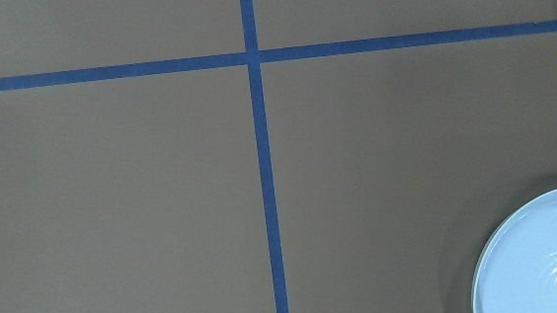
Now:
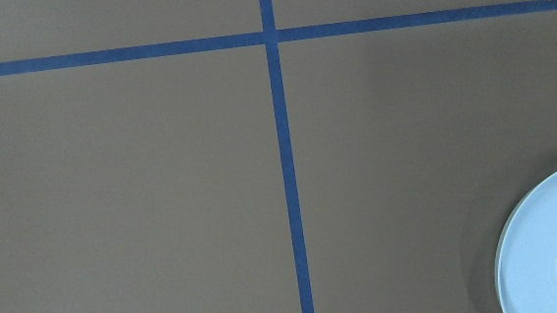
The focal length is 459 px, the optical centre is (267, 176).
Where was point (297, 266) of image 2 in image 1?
[275, 284]
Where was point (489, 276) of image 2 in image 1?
[466, 299]
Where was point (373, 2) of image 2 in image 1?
[357, 23]
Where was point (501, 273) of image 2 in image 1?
[478, 295]
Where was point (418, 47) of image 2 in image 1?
[400, 70]
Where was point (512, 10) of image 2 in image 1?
[497, 33]
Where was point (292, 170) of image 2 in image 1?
[272, 190]
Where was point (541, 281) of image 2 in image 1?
[518, 305]
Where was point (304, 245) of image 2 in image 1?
[282, 264]
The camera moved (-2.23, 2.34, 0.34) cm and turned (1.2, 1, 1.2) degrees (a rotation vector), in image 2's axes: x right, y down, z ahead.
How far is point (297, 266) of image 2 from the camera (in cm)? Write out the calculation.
Same point in image 1: (275, 284)
Lens distortion: small
Without the rotation = (275, 284) rotated by (-1.2, -1, -1.2) degrees = (269, 294)
Shift in x = 269 - 297 = -28 px
Pixels from centre = 269 - 267 = 2 px
Depth = (focal length * move right - pixels from centre * move ahead) / shift = (459 * (-2.23) - 2 * 0.34) / (-28) = (-1023.57 - 0.68) / (-28) = -1024.25 / (-28) = 36.6 cm
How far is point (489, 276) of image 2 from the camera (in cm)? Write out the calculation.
Same point in image 1: (466, 299)
Lens distortion: small
Without the rotation = (466, 299) rotated by (-1.2, -1, -1.2) degrees = (460, 304)
Shift in x = 460 - 489 = -29 px
Pixels from centre = 460 - 267 = 193 px
Depth = (focal length * move right - pixels from centre * move ahead) / shift = (459 * (-2.23) - 193 * 0.34) / (-29) = (-1023.57 - 65.62) / (-29) = -1089.19 / (-29) = 37.6 cm
